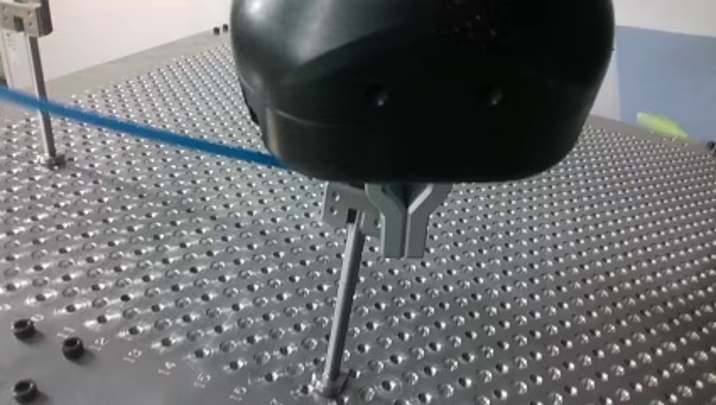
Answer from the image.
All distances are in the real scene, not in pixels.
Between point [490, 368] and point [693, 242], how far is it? about 11.9 in
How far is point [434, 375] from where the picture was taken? about 11.4 in
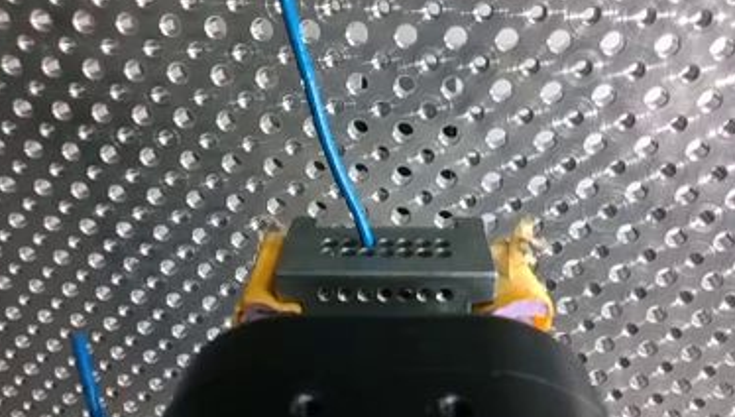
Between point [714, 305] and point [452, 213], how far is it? about 4.9 in
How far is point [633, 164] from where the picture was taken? about 9.5 in
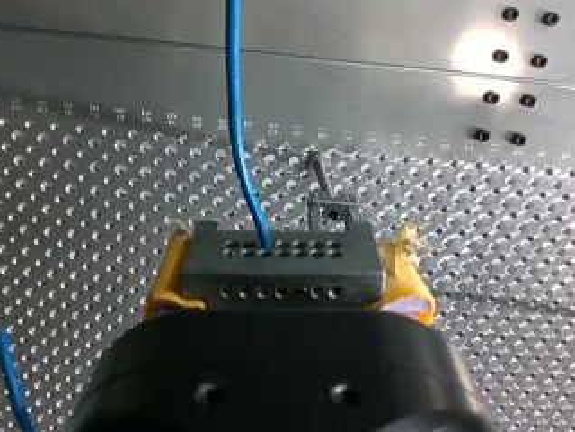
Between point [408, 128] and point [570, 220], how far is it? about 6.5 in
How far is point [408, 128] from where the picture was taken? about 17.0 in
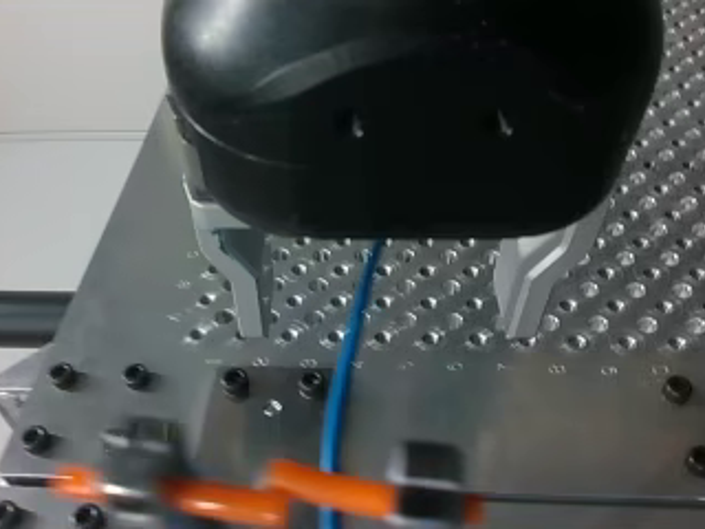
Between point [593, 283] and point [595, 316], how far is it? about 0.8 in
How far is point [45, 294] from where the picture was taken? about 13.4 in
